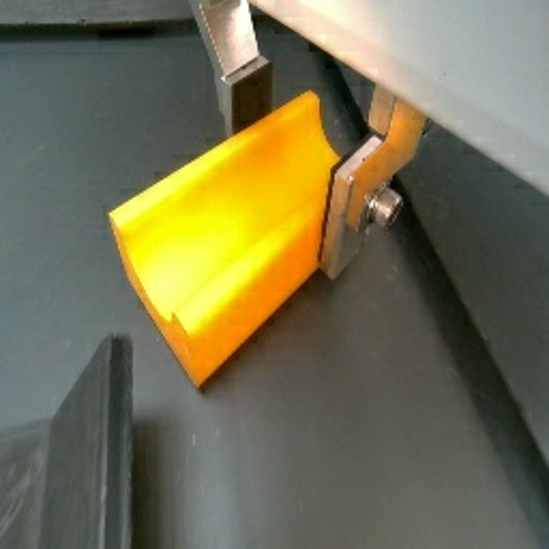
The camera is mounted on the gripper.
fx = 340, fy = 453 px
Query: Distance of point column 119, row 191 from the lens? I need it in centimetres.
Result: Depth: 16.2cm.
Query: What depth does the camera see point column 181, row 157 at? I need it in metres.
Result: 0.176m.
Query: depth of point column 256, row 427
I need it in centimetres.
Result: About 11.4cm.
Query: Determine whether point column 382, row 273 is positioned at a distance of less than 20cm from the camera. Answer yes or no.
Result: yes
